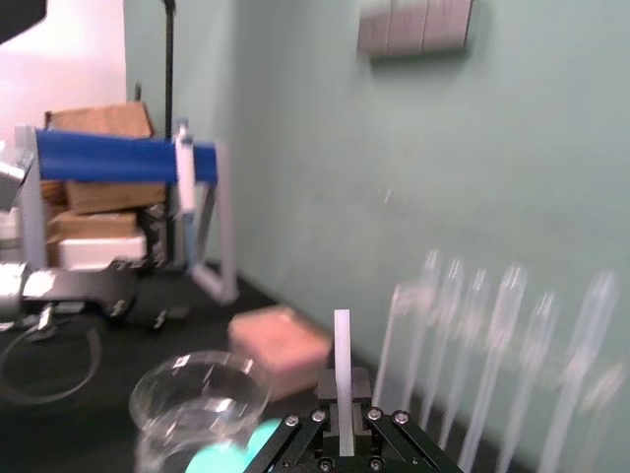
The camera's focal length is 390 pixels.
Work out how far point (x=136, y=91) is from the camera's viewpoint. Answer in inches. approximately 89 in
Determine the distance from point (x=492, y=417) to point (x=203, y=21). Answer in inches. approximately 62 in
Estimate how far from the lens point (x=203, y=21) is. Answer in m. approximately 1.47 m
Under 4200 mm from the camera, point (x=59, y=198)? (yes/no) yes
